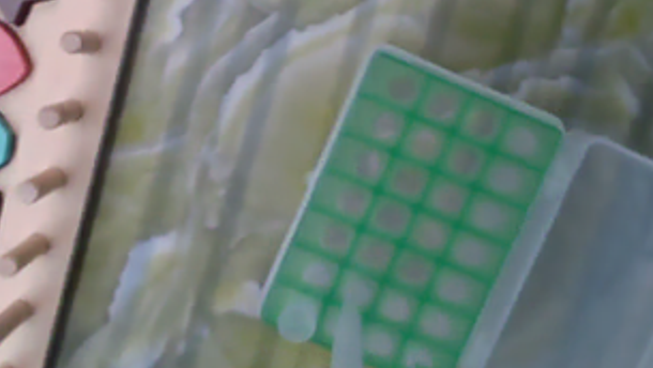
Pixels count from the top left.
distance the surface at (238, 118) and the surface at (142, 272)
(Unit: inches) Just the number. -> 4.0
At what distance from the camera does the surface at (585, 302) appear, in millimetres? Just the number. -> 532
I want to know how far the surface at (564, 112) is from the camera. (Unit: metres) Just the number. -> 0.514
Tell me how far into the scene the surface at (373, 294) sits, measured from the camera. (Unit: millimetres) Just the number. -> 400
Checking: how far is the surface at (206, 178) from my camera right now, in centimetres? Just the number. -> 53.0
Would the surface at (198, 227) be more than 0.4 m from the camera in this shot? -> yes
